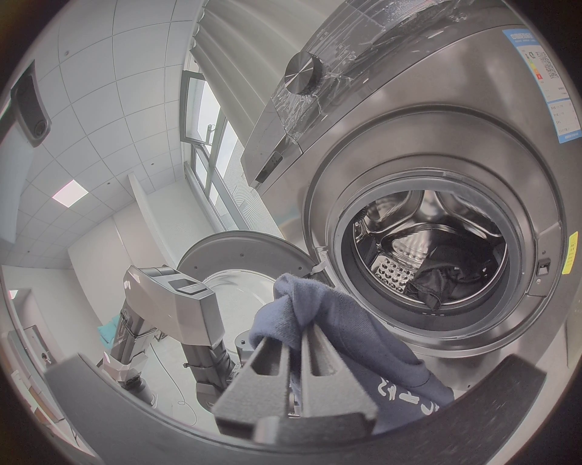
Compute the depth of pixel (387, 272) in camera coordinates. About 488 millimeters.
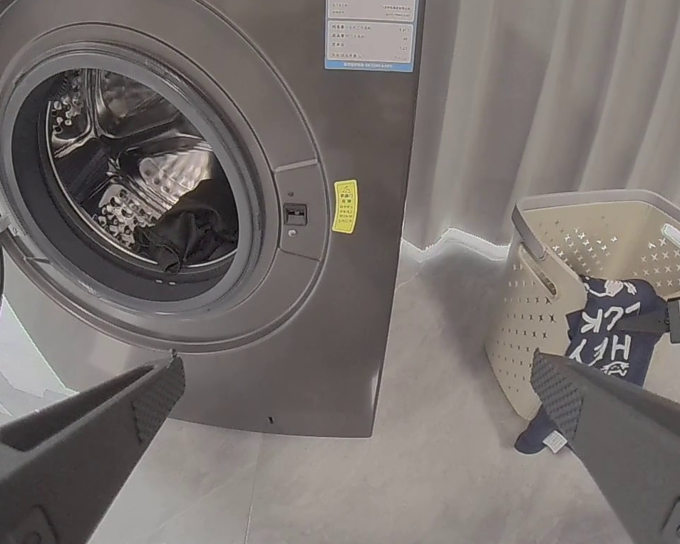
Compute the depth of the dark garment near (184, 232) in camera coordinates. About 510 millimeters.
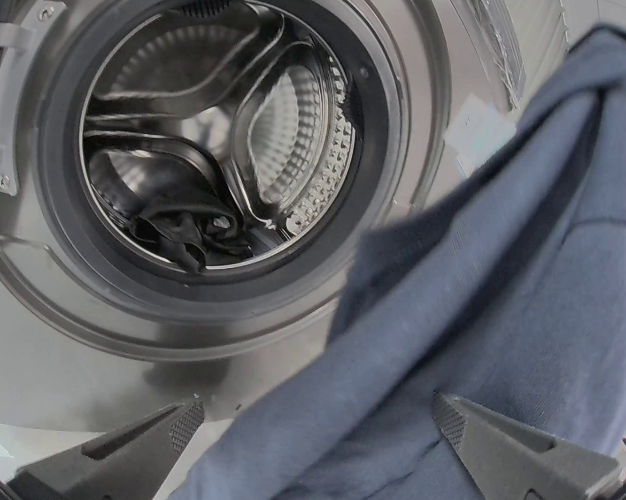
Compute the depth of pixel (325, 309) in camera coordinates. About 337 millimeters.
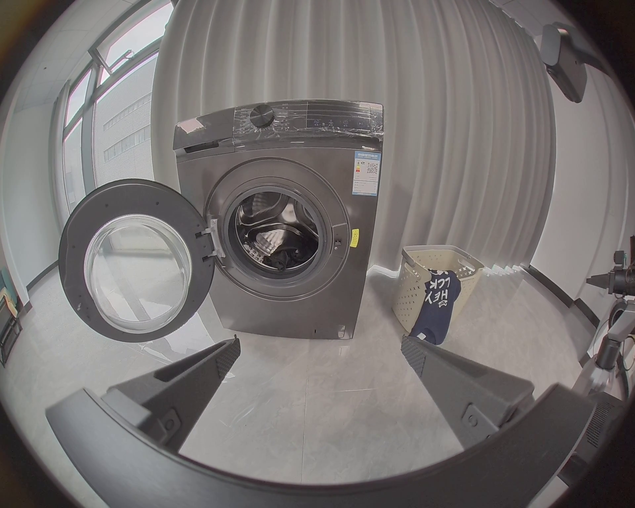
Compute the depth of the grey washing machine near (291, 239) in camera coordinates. About 750 millimeters.
